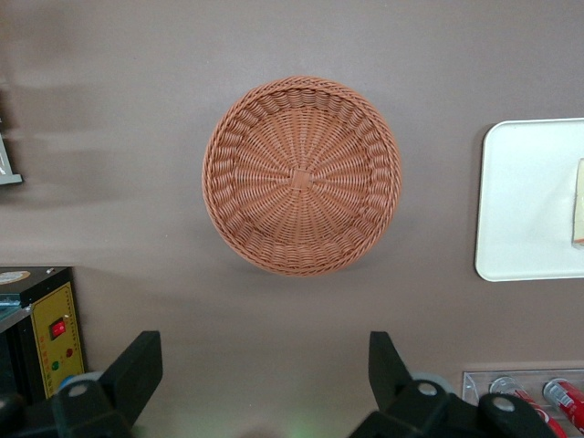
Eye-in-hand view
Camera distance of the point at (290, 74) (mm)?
~537 millimetres
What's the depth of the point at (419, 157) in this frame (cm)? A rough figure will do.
~56 centimetres
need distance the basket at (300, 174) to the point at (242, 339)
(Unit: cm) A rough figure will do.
~31 centimetres
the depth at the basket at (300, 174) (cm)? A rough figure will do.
~56 centimetres
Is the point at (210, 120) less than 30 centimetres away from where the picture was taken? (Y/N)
N
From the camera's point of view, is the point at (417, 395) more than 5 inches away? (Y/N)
N
